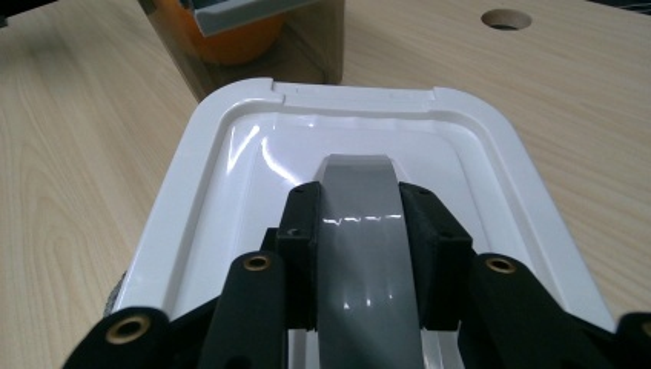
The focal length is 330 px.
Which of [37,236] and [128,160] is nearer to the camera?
[37,236]

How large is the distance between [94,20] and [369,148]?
0.505 m

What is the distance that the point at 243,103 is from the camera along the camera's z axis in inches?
6.80

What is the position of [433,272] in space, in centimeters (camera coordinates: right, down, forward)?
(2.4, 1.9, 7.2)

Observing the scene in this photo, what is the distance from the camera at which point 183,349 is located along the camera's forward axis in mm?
61

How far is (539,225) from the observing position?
4.81 inches

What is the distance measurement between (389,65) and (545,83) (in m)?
0.133

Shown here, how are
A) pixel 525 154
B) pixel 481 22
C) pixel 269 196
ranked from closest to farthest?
pixel 269 196 → pixel 525 154 → pixel 481 22

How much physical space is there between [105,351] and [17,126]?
0.385 meters

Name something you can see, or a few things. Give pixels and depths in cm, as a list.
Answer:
- lid (232, 154): 15.6 cm

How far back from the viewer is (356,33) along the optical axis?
0.364m

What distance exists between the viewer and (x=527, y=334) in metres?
0.051

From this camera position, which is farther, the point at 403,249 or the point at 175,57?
the point at 175,57

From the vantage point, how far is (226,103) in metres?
0.171

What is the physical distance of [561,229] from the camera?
12.0cm

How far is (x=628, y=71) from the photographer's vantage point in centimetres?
27.7

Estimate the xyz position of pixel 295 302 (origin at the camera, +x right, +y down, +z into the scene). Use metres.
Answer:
(-0.006, 0.025, 0.071)

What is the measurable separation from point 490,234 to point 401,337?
0.080 meters
